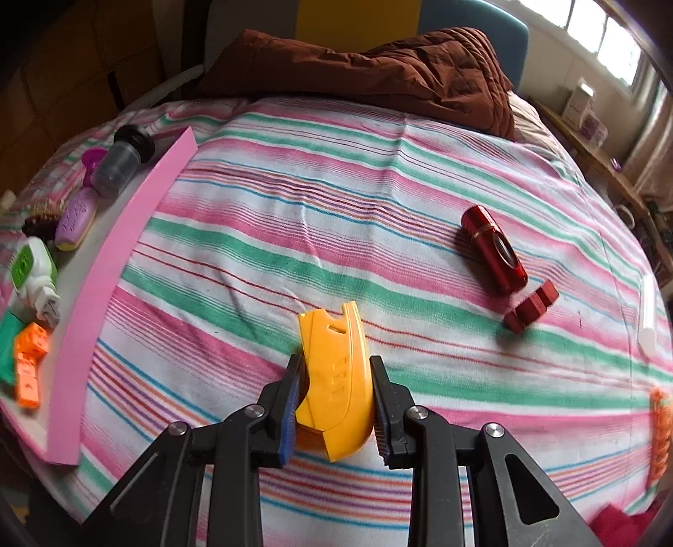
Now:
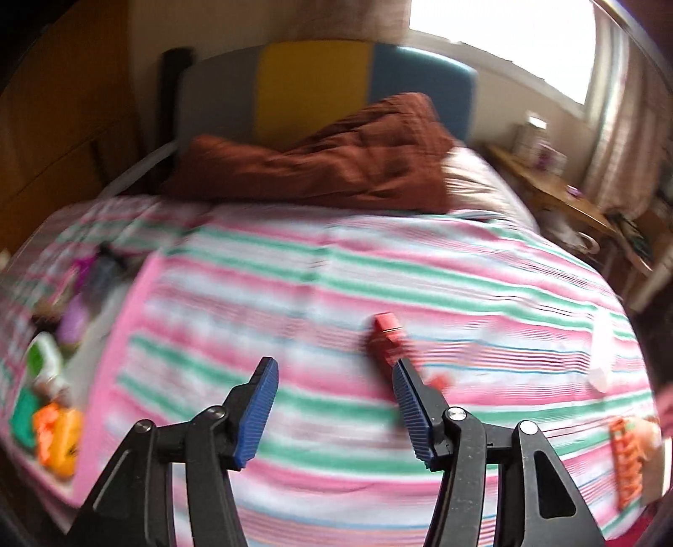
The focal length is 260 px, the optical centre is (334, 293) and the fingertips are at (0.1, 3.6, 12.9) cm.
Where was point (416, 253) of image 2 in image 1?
[493, 166]
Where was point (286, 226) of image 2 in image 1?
[351, 117]
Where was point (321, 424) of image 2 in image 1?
[420, 332]
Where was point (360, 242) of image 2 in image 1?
[437, 142]
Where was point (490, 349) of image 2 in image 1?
[570, 277]
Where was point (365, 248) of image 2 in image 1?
[442, 149]
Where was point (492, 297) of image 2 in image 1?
[565, 228]
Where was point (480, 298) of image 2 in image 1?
[555, 225]
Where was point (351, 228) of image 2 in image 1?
[425, 128]
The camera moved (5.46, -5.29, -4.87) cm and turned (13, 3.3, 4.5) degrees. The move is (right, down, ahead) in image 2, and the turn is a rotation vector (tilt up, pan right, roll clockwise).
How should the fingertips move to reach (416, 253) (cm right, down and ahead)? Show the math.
Same point in image 1: (493, 166)
Lens distortion: too large to triangulate
Estimated depth ~ 32.4 cm
Right of the camera ~ 10.7 cm
Down from the camera ~ -5.2 cm
Offset = (right, down, depth) - fingertips = (10.7, -5.2, 32.4) - (0.1, 3.6, 12.9) = (10.6, -8.8, 19.5) cm
Between the fingers? no
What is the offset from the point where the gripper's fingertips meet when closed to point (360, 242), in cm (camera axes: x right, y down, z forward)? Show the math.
Same point in image 1: (437, 142)
Lens distortion: too large to triangulate
Estimated depth ~ 32.7 cm
Right of the camera ~ 3.2 cm
Down from the camera ~ -6.6 cm
Offset = (right, down, depth) - fingertips = (3.2, -6.6, 32.7) - (0.1, 3.6, 12.9) = (3.1, -10.2, 19.8) cm
Between the fingers? no
